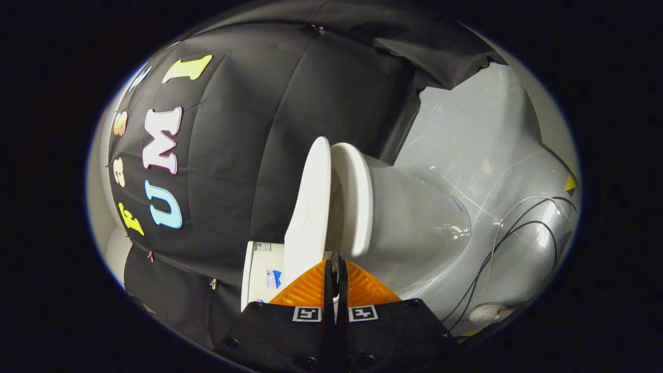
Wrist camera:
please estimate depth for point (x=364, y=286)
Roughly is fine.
About 4 inches.
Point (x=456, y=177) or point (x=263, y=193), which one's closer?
Point (x=456, y=177) is closer.
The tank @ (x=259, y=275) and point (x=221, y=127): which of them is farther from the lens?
The more distant is point (x=221, y=127).
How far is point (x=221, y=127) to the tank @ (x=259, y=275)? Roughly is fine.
Approximately 26 inches.
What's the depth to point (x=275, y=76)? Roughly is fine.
19 inches from the camera.
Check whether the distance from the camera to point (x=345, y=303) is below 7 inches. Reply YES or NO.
YES
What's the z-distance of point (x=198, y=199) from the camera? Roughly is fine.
Depth: 26 inches.
